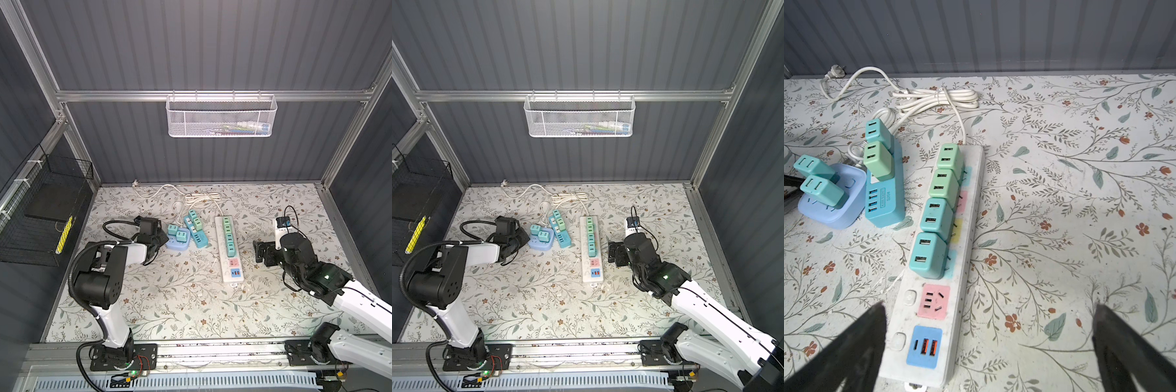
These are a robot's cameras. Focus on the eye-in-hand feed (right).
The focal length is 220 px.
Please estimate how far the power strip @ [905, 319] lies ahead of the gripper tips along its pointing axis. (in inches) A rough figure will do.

Close to 4 inches.

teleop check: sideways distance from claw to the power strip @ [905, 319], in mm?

96 millimeters left, roughly.

